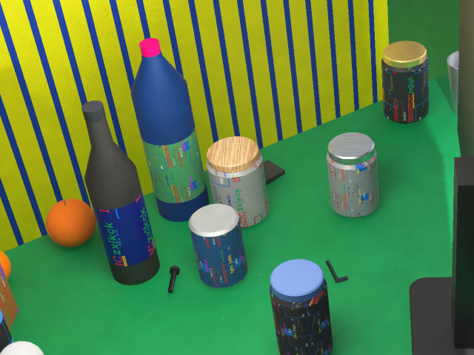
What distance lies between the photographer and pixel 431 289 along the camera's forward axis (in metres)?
1.247

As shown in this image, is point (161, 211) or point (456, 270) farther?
point (161, 211)

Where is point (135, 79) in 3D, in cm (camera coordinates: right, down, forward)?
(-15.4, -14.9, 134.0)

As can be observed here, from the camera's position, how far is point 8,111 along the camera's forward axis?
5.612 feet

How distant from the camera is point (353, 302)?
1.260m

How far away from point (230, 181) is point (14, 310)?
38.0 cm

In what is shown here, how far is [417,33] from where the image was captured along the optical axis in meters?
3.128

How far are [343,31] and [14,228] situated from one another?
84.0 cm

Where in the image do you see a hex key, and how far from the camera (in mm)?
(334, 274), 1305 mm

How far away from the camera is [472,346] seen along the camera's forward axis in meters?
1.149

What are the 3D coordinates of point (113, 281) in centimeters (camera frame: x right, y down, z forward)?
(-19.1, 16.1, 136.4)

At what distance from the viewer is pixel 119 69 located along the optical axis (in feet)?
5.828

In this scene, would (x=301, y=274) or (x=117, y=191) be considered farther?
(x=117, y=191)

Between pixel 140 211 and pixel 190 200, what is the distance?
163 millimetres

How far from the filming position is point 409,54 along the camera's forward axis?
5.055 ft

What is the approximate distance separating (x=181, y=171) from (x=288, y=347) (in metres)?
0.371

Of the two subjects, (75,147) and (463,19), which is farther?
(75,147)

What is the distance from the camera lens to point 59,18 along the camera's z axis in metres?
1.664
